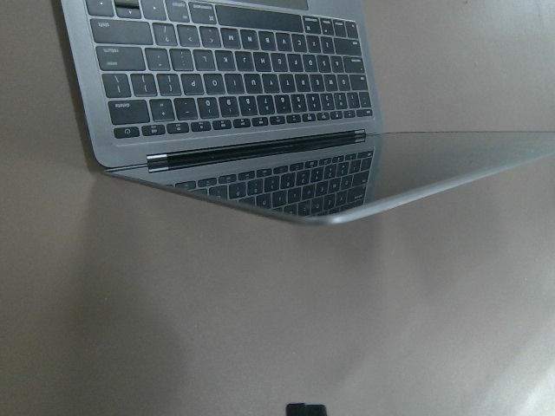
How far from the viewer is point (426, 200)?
499mm

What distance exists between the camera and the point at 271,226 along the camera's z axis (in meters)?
0.355

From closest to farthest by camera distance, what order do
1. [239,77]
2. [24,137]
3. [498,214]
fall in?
[24,137], [239,77], [498,214]

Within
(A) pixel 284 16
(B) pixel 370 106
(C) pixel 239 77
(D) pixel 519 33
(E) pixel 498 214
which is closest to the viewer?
(C) pixel 239 77

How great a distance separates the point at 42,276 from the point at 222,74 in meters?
0.196

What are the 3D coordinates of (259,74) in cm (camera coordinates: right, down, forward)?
(-1.6, -11.7, 34.7)

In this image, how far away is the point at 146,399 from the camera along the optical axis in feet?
0.922

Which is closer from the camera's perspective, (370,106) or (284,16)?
(284,16)

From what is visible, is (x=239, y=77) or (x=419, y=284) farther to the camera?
(x=419, y=284)

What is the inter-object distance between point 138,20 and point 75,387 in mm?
252

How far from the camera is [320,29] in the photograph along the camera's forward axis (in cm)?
39.5

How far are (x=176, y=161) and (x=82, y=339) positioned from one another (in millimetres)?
135

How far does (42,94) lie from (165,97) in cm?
7.9

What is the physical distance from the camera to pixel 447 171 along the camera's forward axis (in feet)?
0.546

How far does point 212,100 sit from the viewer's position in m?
0.318

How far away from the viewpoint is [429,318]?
48.8 cm

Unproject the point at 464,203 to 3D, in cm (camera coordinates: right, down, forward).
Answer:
(25.6, -1.0, 55.4)

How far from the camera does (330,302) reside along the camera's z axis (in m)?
0.392

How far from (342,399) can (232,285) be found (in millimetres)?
171

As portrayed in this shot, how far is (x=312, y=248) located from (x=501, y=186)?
1.323ft

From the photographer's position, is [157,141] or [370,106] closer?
[157,141]

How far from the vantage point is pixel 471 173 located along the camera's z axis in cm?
15.7

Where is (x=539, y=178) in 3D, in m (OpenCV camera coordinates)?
(0.466, -0.058, 0.716)
